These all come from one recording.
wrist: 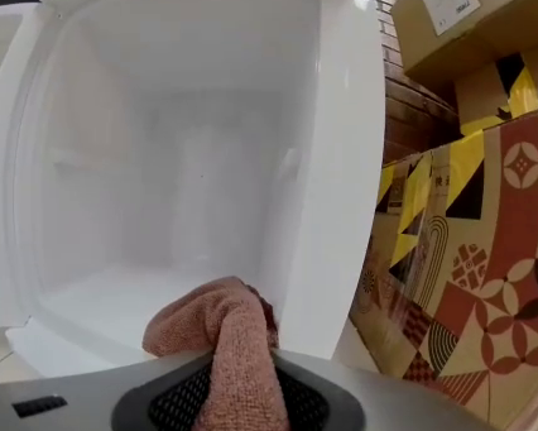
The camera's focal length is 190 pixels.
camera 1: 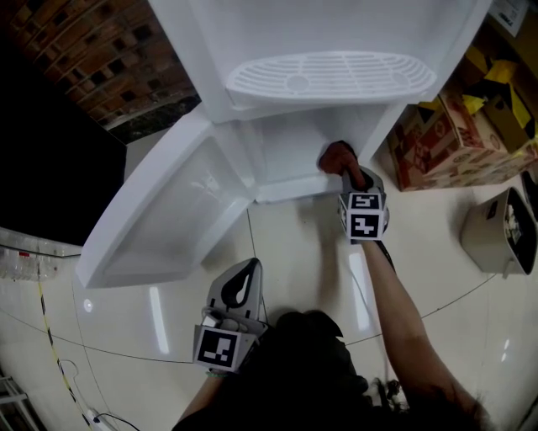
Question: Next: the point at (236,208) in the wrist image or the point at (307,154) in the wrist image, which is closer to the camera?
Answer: The point at (307,154) in the wrist image

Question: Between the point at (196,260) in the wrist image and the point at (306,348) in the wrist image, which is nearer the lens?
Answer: The point at (306,348) in the wrist image

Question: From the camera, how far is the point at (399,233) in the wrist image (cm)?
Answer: Approximately 25.6 cm

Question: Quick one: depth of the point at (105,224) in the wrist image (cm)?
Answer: Approximately 19.1 cm

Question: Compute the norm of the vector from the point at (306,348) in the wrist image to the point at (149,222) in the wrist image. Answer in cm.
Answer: Approximately 26.1 cm

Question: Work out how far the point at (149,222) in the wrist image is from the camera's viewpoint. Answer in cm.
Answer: Approximately 25.0 cm

